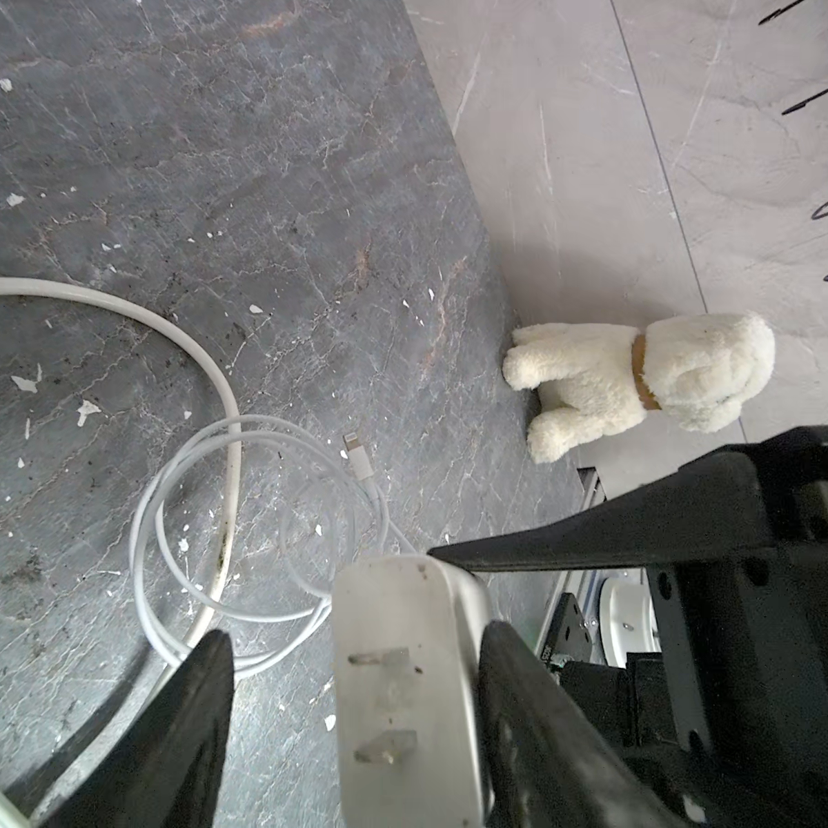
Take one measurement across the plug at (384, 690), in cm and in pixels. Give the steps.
True size: about 2.4 cm
Endpoints: (335, 690), (475, 690)
Size in pixels = 475 - 335 = 140 px
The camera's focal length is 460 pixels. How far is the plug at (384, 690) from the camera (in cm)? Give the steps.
Depth = focal length * true size / size in pixels = 460 * 2.4 / 140 = 7.9 cm
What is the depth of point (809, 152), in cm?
43.8
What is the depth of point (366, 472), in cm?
31.6
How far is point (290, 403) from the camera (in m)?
0.287
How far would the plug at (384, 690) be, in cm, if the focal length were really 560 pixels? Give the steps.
Depth = focal length * true size / size in pixels = 560 * 2.4 / 140 = 9.6 cm
